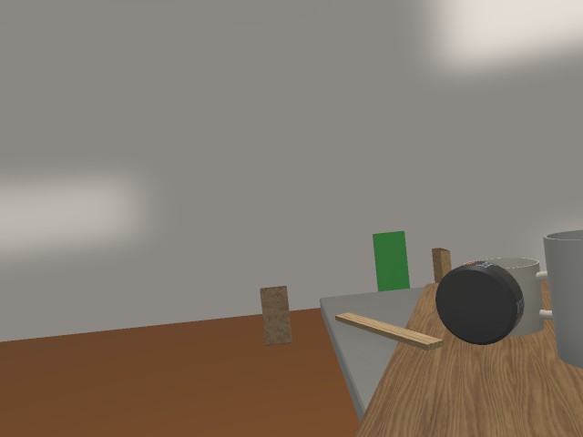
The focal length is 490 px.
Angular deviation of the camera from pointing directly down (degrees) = 88
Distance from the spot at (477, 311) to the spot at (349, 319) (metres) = 0.192
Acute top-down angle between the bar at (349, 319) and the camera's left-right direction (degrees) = 65
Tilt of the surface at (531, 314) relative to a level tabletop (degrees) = 89
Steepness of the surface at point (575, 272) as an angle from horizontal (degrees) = 89
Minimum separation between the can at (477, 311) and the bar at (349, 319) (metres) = 0.014
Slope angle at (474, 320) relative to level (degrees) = 90
